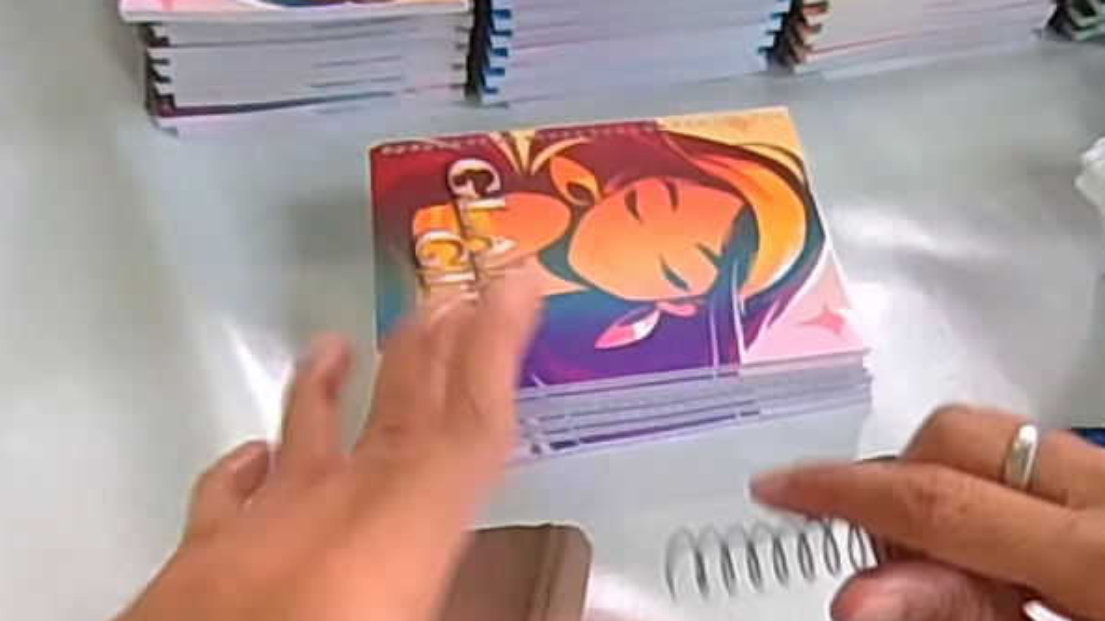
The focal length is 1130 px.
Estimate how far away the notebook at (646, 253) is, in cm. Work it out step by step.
Opposite edges: (375, 285), (830, 243)
Real size: about 20.0 cm
Size in the image = sqrt((830 - 375)^2 + (285 - 243)^2) = 457 px
Distance from the camera = focal length * real size / size in the image = 1130 * 20.0 / 457 = 49.5 cm
